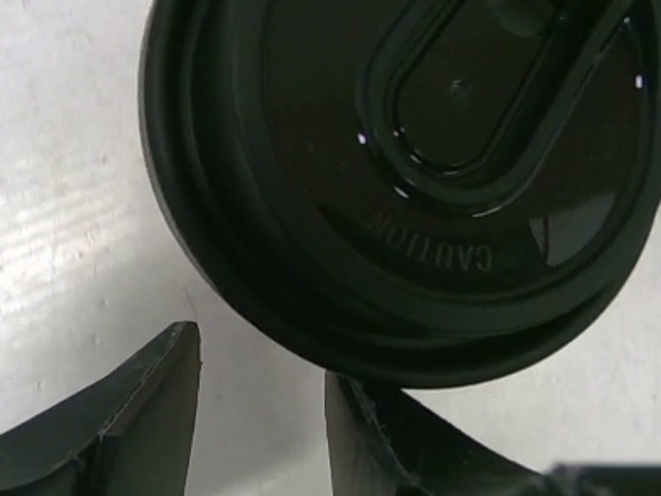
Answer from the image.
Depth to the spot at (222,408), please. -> 18.5 centimeters
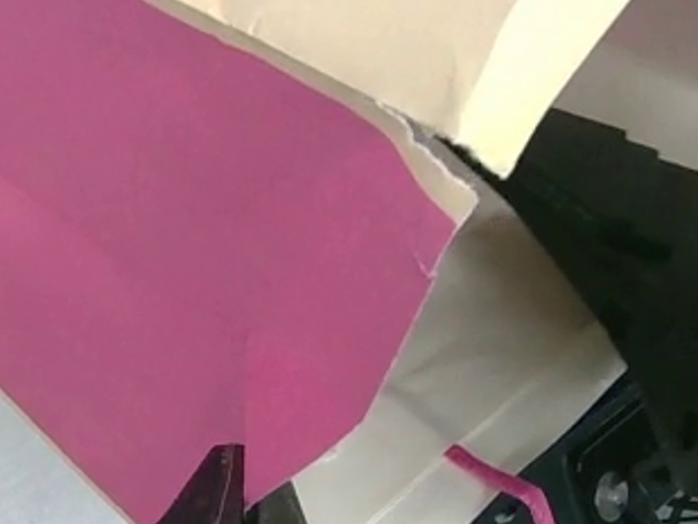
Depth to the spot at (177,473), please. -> 14.7 centimeters
